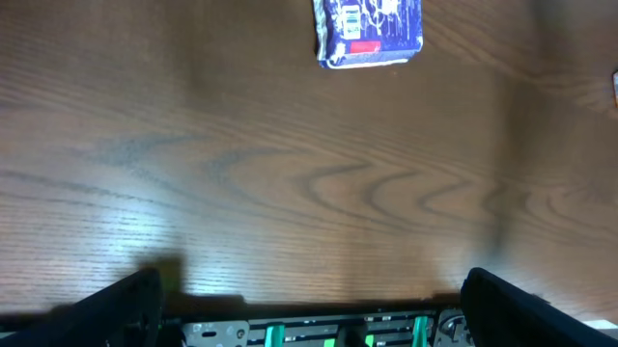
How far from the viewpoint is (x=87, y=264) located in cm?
31.4

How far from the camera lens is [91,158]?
303mm

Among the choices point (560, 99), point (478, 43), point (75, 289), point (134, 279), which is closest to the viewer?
point (134, 279)

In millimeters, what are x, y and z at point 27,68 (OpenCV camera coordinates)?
(-252, -94, 276)

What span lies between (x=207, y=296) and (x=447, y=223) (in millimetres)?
374

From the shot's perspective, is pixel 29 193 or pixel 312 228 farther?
pixel 312 228

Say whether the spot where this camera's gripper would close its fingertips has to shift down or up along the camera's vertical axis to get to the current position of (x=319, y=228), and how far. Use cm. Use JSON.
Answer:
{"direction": "down", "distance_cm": 3.8}

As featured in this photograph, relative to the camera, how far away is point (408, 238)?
476mm

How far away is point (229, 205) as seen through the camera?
363 mm

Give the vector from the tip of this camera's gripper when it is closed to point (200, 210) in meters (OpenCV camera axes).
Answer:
(-0.123, 0.007, 0.256)

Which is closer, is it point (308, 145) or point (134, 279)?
point (134, 279)

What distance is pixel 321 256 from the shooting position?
42.0 centimetres

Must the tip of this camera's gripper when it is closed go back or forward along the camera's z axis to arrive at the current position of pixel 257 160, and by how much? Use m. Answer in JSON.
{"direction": "forward", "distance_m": 0.274}

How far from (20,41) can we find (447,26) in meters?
0.495

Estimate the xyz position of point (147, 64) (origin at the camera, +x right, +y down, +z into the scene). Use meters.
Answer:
(-0.164, -0.110, 0.311)

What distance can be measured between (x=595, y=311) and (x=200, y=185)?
931 millimetres

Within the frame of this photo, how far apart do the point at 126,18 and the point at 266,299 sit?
346 millimetres

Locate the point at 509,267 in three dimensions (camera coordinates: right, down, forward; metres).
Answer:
(0.371, 0.175, 0.582)

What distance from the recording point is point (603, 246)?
0.707 meters

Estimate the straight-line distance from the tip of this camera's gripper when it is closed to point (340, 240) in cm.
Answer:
34.1

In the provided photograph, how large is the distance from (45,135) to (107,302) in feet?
0.984

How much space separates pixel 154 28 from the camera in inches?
12.18

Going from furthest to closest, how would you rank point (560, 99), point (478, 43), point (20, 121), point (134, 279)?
point (560, 99) > point (478, 43) > point (20, 121) > point (134, 279)

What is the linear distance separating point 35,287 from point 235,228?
0.195 meters

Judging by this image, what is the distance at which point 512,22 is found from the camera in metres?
0.499

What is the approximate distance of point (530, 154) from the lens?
1.847 ft
